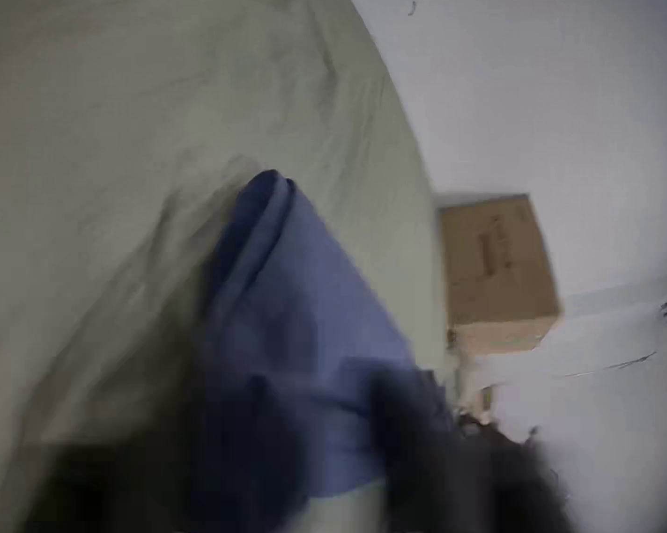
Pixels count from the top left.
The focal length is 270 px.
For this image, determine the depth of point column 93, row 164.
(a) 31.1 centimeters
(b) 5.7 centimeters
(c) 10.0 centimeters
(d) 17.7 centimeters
b

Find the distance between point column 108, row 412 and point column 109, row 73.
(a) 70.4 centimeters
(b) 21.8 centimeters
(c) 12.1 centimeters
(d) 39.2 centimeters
c

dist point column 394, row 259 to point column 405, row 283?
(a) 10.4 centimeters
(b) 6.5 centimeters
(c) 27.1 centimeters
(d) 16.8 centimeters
b

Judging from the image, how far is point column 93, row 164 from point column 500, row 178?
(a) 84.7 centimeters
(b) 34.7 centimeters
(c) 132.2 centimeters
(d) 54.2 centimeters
c

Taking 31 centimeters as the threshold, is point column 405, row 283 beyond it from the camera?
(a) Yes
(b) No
a

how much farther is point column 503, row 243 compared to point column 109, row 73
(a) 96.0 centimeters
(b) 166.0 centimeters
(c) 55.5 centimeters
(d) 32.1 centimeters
a

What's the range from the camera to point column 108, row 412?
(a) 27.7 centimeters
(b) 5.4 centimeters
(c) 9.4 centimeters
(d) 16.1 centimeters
b

